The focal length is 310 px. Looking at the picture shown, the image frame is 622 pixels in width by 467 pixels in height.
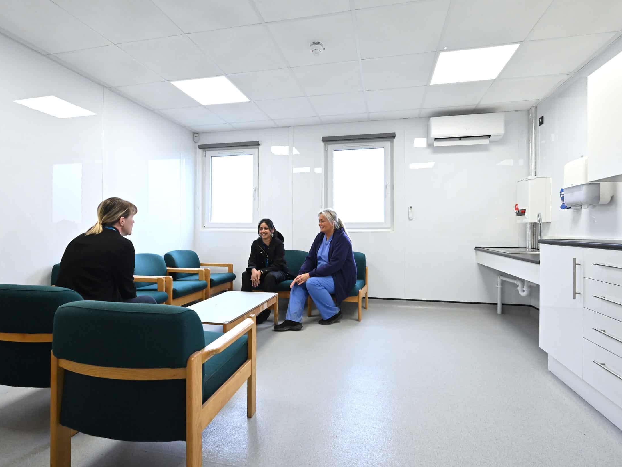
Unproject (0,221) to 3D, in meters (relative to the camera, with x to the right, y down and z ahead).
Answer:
(-2.48, -0.10, 2.56)

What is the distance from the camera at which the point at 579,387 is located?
6.26ft

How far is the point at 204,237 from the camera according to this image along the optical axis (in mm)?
5164

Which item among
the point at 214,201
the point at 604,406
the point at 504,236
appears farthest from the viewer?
the point at 214,201

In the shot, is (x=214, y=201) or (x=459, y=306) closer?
(x=459, y=306)

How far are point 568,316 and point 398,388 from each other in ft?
3.90

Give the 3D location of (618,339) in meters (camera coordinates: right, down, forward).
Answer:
(1.57, 0.54, 1.55)

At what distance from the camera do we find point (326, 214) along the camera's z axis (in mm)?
3672

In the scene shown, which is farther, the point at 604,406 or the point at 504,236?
the point at 504,236

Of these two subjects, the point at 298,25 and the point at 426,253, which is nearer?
the point at 298,25

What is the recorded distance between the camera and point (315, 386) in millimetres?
2082

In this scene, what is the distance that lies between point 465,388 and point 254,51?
3151mm

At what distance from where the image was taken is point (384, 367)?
238cm

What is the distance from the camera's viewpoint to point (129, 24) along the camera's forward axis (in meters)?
2.47

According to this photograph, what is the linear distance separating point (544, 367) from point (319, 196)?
3.28 m

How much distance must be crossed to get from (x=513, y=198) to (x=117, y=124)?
505 centimetres

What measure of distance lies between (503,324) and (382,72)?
3.01 m

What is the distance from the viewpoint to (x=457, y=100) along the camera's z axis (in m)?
3.75

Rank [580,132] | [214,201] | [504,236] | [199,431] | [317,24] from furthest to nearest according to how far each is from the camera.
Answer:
1. [214,201]
2. [504,236]
3. [580,132]
4. [317,24]
5. [199,431]

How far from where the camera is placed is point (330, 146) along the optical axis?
4.72m

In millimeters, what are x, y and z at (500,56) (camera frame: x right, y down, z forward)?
(1738, -1621, 2812)

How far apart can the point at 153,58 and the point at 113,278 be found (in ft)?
7.00

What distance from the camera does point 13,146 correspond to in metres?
2.65
